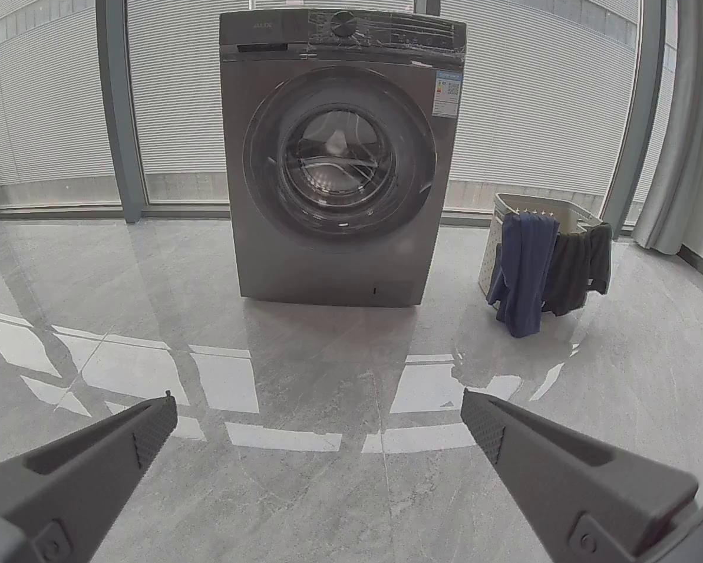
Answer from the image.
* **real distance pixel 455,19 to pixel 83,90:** 1936 mm
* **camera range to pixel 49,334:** 703 mm
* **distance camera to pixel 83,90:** 1036 mm
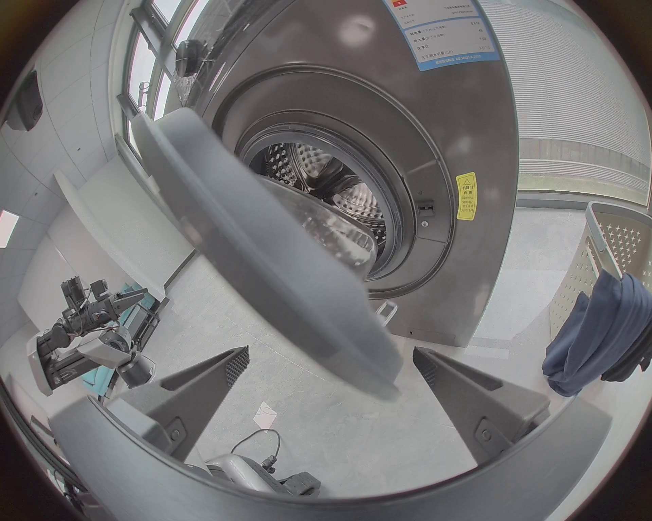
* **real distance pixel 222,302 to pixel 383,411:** 1313 mm
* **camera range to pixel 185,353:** 1004 mm
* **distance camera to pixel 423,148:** 135 mm
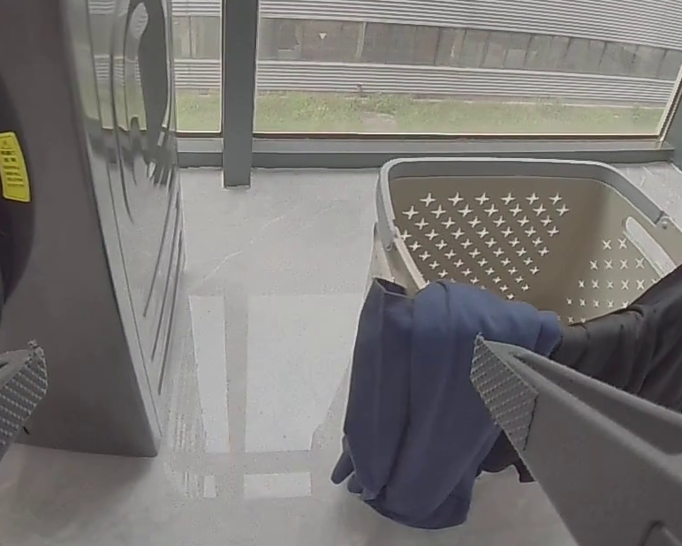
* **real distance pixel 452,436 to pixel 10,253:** 399 mm
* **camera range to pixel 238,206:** 1002 mm
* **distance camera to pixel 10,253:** 296 mm
